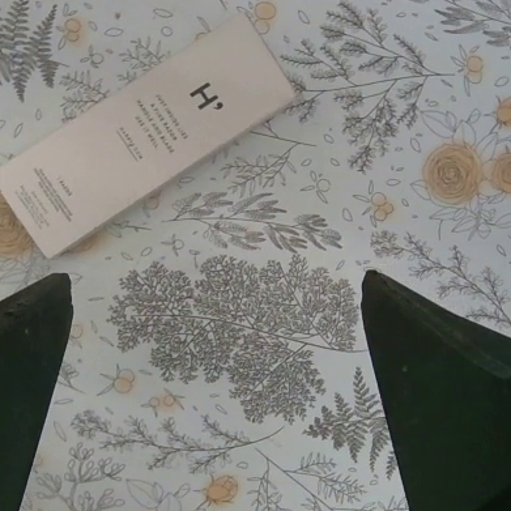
forward end effector travel left to the white box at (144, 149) (centimeters) = 13
gripper lateral delta to the white box (centimeters) = left 4
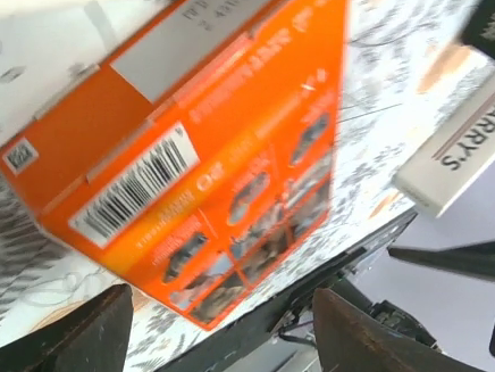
forward end effector travel left to the slim white rectangular box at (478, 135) (centimeters) = 27
gripper lateral delta to the slim white rectangular box (centimeters) = right 24
